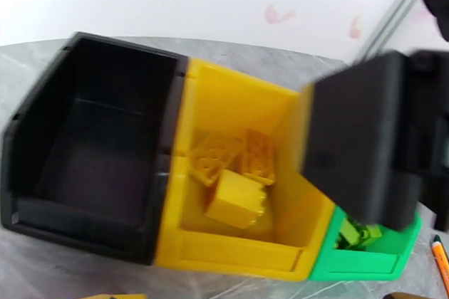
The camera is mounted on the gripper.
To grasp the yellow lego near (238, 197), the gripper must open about 4.5 cm.
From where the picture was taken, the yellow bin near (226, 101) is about 29.6 cm away.
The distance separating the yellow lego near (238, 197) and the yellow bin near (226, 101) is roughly 10.6 cm.
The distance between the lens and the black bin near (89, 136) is 25.4 cm.
